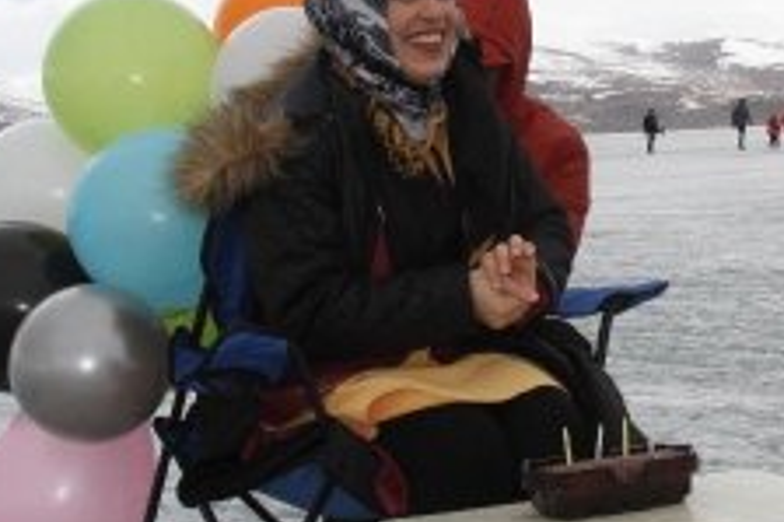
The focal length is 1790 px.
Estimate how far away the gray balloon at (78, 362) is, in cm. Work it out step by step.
Endpoints: (7, 362), (169, 362)
Real size ≈ 30.7 cm
Size in the image = 169 - 7 = 162 px
Depth = focal length * real size / size in the image = 1790 * 30.7 / 162 = 339.2 cm
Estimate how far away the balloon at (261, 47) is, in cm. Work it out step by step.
Endpoints: (210, 93), (306, 14)
Real size ≈ 25.5 cm
Size in the image = sqrt((306 - 210)^2 + (93 - 14)^2) = 124 px
Depth = focal length * real size / size in the image = 1790 * 25.5 / 124 = 368.1 cm
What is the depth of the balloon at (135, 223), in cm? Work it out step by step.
Endpoints: (163, 128), (164, 317)
Real size ≈ 37.0 cm
Size in the image = sqrt((164 - 163)^2 + (317 - 128)^2) = 189 px
Depth = focal length * real size / size in the image = 1790 * 37.0 / 189 = 350.4 cm
